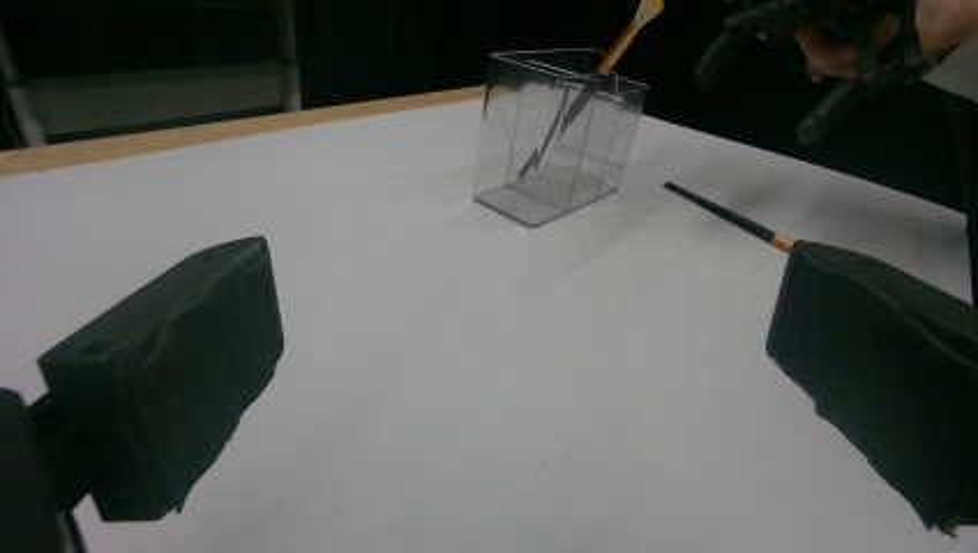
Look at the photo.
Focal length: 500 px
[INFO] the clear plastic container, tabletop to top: 10.1cm
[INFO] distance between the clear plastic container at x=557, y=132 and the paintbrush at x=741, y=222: 18.5cm
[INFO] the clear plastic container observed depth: 31.4cm
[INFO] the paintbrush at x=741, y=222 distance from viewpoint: 39.7cm
